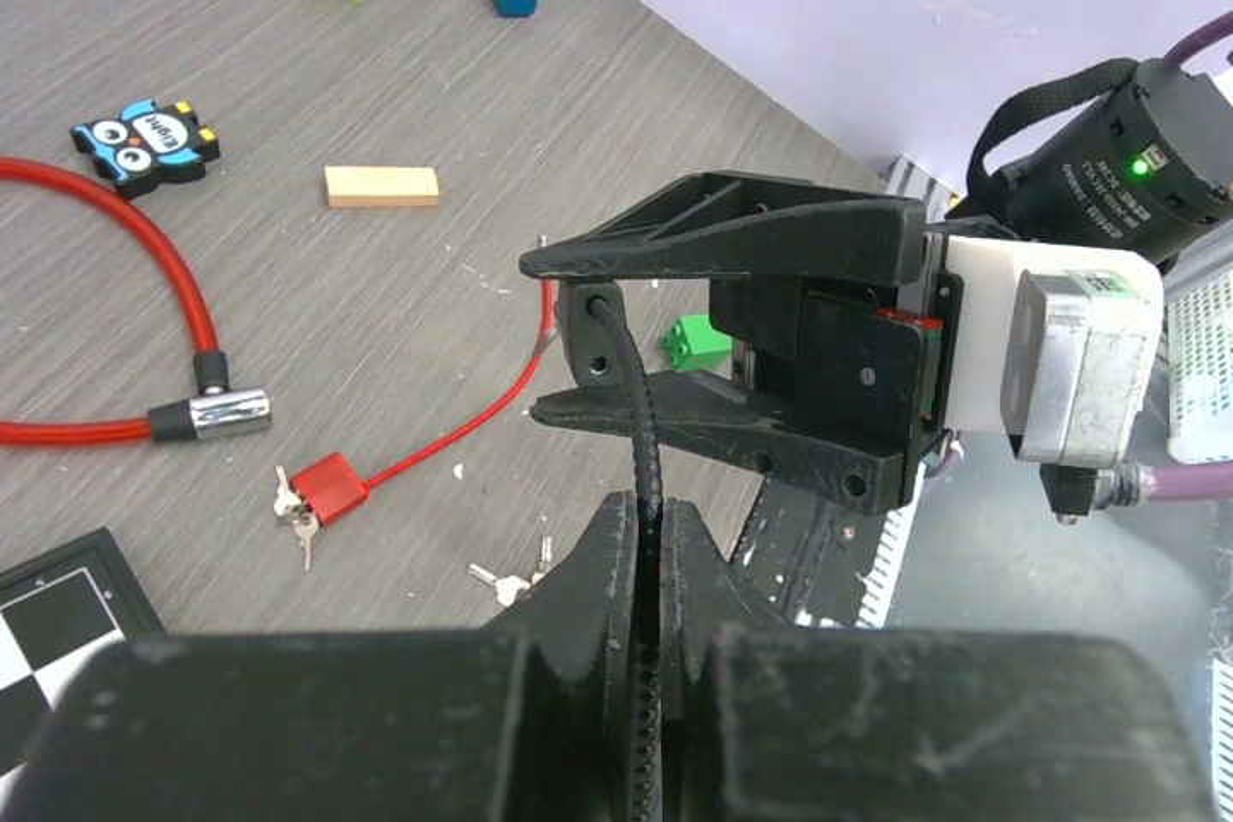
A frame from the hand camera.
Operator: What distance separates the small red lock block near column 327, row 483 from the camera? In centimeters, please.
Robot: Estimated at 42.6 centimeters.
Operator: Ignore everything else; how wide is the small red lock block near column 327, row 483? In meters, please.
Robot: I'd say 0.030 meters.
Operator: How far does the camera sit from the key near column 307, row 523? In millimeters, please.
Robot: Depth: 428 millimeters.
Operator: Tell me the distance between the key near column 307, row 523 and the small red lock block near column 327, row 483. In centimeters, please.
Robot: They're about 2.7 centimeters apart.
